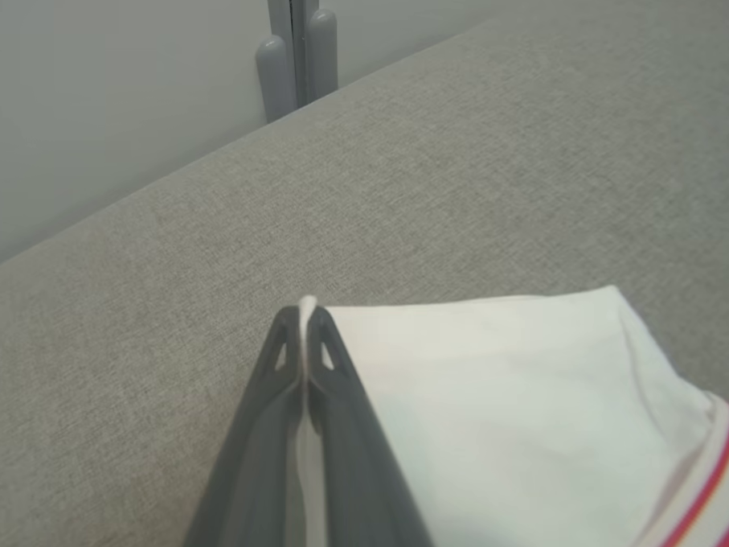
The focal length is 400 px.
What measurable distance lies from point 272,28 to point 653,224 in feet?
1.39

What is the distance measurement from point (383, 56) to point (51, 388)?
0.60 meters

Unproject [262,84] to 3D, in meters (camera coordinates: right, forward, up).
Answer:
(-0.125, 0.469, 0.234)

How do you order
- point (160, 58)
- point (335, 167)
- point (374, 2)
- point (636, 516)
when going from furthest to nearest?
point (374, 2), point (160, 58), point (335, 167), point (636, 516)

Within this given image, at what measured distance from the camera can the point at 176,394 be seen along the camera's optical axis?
5.37 inches

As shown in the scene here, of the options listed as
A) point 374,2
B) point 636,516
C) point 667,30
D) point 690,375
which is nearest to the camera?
point 636,516

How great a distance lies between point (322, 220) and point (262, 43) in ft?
1.18

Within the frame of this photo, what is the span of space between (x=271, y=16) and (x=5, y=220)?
35.9 centimetres

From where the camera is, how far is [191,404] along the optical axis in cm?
13.5

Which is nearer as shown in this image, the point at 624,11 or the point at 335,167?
the point at 335,167

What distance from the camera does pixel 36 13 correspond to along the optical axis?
10.39 inches

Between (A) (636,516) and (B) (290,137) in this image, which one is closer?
(A) (636,516)

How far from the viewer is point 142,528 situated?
0.379 feet

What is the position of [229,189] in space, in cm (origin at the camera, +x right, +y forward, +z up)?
(-6.9, 19.5, 4.3)

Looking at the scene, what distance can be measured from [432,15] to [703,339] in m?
0.60

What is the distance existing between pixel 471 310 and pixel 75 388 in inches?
5.98

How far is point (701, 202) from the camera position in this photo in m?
0.19

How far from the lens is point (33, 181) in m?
0.35

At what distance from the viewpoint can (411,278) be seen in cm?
16.2

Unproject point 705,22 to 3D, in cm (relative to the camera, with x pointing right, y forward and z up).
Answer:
(22.7, 27.6, 16.7)

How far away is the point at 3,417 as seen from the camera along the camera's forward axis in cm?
13.1

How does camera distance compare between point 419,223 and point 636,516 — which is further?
point 419,223

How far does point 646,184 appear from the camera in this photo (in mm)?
192
